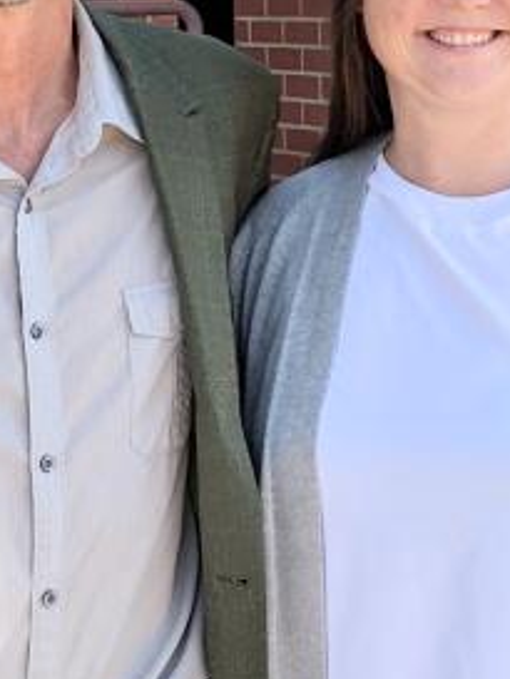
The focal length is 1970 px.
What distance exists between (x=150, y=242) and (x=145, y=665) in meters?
0.47

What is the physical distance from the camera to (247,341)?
236cm

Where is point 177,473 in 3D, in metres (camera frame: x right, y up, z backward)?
(-0.09, -0.15, -2.19)

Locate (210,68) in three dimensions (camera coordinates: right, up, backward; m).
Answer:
(-0.06, 0.34, -2.45)

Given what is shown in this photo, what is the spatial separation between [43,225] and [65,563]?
36 cm

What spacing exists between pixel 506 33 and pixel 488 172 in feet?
0.53

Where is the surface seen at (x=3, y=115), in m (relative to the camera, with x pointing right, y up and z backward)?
(-0.28, 0.25, -2.21)

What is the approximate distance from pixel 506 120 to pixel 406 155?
5.1 inches

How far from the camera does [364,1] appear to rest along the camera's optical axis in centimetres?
234

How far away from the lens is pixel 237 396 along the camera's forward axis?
7.23 ft

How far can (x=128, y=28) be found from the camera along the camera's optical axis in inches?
95.9

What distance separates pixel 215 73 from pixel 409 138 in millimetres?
282

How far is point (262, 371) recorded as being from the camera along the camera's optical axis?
90.8 inches

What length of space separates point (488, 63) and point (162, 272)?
436 millimetres

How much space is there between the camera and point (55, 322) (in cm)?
208

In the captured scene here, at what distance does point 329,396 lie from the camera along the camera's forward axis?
2.17m

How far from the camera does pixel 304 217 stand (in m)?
2.37

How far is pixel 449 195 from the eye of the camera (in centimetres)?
228
